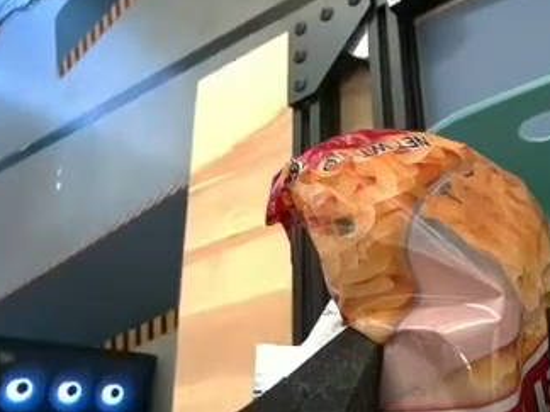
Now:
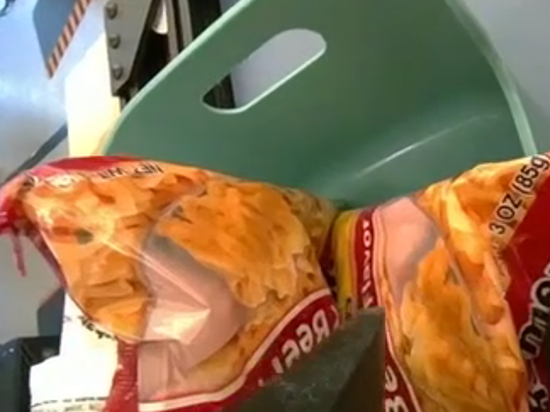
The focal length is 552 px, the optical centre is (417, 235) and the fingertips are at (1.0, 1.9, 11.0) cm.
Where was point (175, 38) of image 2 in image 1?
[378, 63]
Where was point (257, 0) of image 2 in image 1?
out of view
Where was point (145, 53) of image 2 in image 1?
[334, 72]
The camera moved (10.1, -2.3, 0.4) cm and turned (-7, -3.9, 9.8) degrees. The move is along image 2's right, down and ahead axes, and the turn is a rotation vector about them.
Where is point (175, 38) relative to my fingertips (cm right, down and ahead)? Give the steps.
Same point in image 1: (378, 63)
Lens distortion: small
Corrected for the turn = (378, 63) rotated by (7, 3.9, -9.8) degrees = (379, -7)
Parallax in x = 379 - 175 = 204 px
Pixels from centre = 379 - 417 = -38 px
Depth = (focal length * move right - pixels from centre * move ahead) / parallax = (552 * 10.1 - (-38) * 0.4) / 204 = (5575.2 - (-15.2)) / 204 = 5590.4 / 204 = 27.4 cm
Right of the camera: about -12.2 cm
Down from the camera: about -10.0 cm
Offset = (right, down, depth) - fingertips = (-12.2, -10.0, 27.4) - (1.0, 1.9, 11.0) = (-13.2, -11.9, 16.4) cm
Would closing now pinch that exact spot? no
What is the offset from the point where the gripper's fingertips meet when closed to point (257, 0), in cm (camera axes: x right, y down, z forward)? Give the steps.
Same point in image 1: out of view, so can't triangulate
Depth by eye: about 13.0 cm
Right of the camera = (x - centre x) * depth / focal length = (257 - 417) * 13.0 / 552 = -3.8 cm
Down from the camera = (y - centre y) * depth / focal length = (0 - 235) * 13.0 / 552 = -5.5 cm
Offset = (right, down, depth) - fingertips = (-3.8, -5.5, 13.0) - (1.0, 1.9, 11.0) = (-4.8, -7.4, 2.0) cm
Would closing now pinch that exact spot? no
